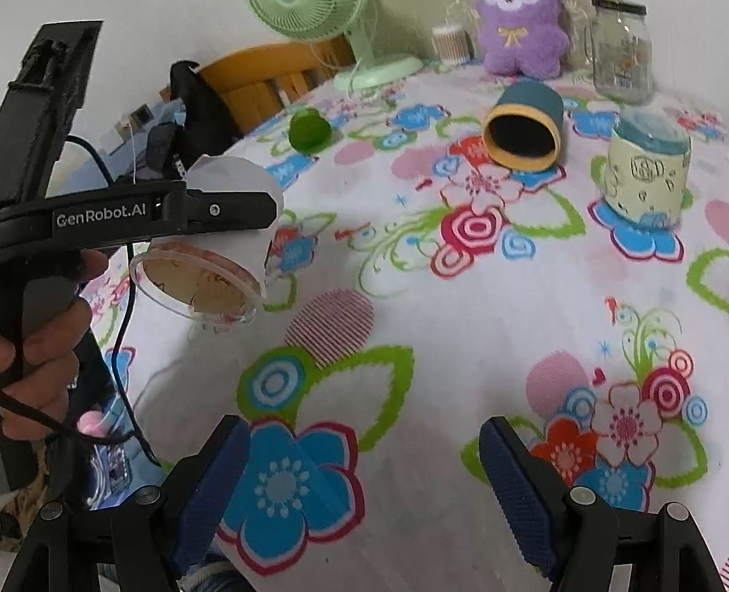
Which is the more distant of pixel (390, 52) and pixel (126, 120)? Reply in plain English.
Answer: Pixel (126, 120) is further away.
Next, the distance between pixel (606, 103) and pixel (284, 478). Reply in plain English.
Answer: It comes to 51.8 cm.
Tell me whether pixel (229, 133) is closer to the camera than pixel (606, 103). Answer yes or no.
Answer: No
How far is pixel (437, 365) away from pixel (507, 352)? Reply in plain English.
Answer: approx 3.8 cm
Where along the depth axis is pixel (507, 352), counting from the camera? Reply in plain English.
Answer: 18.1 cm.
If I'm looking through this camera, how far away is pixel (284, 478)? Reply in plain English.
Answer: 17.1 cm from the camera.
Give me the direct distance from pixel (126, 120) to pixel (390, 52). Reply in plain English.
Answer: About 114.6 cm.
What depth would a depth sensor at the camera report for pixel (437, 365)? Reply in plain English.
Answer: The depth is 19.0 cm.
